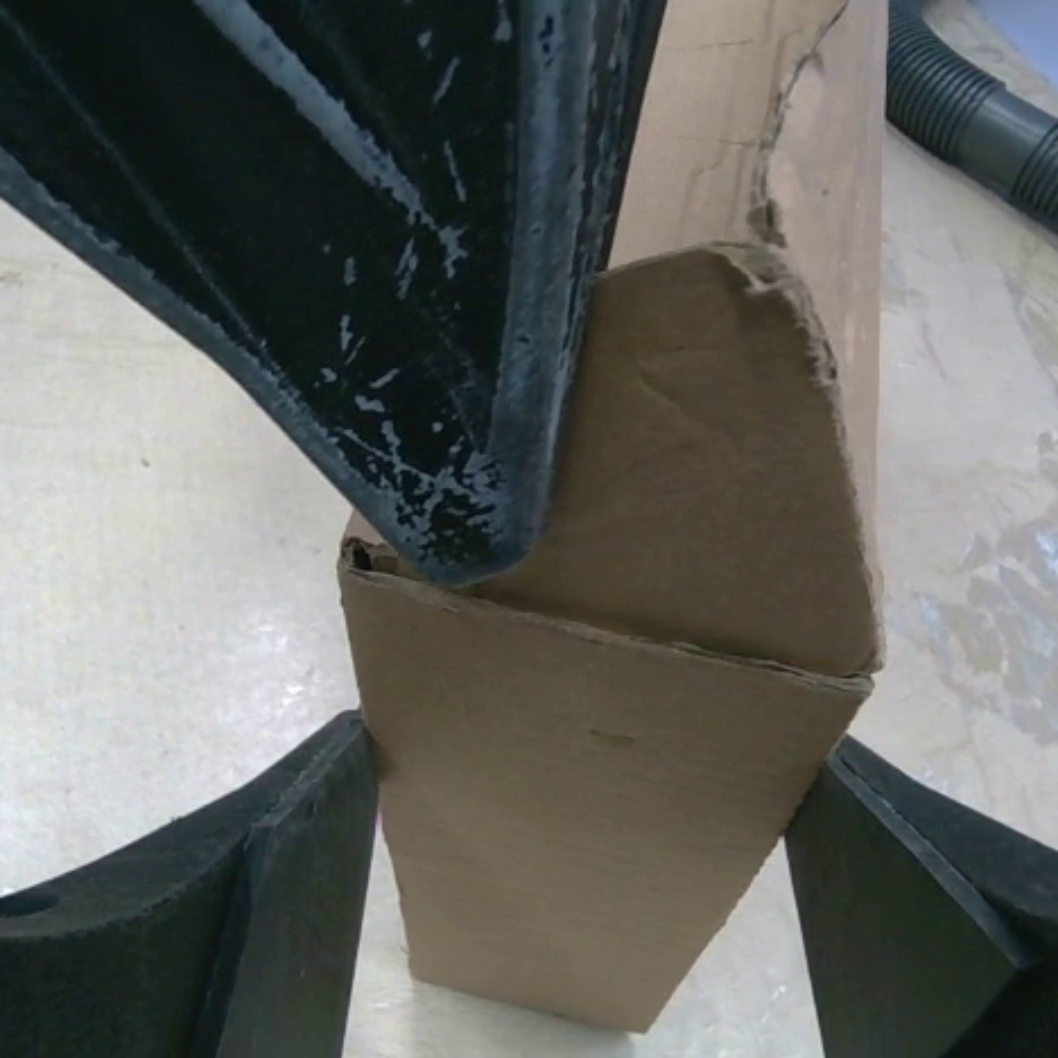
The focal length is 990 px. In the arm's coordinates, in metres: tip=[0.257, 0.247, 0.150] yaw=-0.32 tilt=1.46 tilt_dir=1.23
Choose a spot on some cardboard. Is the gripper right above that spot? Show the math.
Cardboard: at (609, 697)
Spot straight below the gripper: (584, 702)
Error right in the image ~ -0.004 m
Error up in the image ~ -0.015 m
Image right, in the arm's axes = (cos(yaw), sin(yaw)) = (cos(-0.32), sin(-0.32)) = (0.949, -0.315)
Image up, in the arm's axes = (-sin(yaw), cos(yaw)) = (0.315, 0.949)
Move = error right * image right + error up * image up = -0.004 * (0.949, -0.315) + (-0.015) * (0.315, 0.949) = (-0.009, -0.013) m
Goal = tip + move = (0.257, 0.247) + (-0.009, -0.013) = (0.248, 0.234) m
Length of the move = sqrt((-0.009)**2 + (-0.013)**2) = 0.016 m
Lined up (within 0.02 m)? 0.016 < 0.02, so yes
